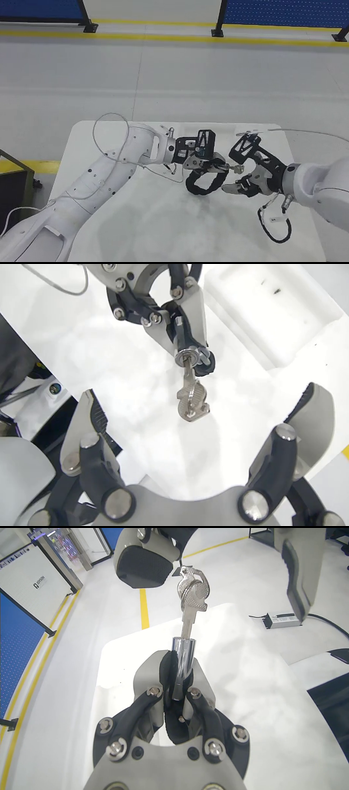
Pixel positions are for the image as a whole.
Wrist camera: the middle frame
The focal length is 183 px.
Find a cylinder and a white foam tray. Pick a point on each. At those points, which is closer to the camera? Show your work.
Cylinder: at (186, 356), depth ~ 15.2 cm
White foam tray: at (280, 311), depth ~ 40.1 cm
Depths: 15.2 < 40.1
Closer to the camera: cylinder
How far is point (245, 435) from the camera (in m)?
0.430
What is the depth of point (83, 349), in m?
0.431
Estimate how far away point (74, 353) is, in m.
0.432
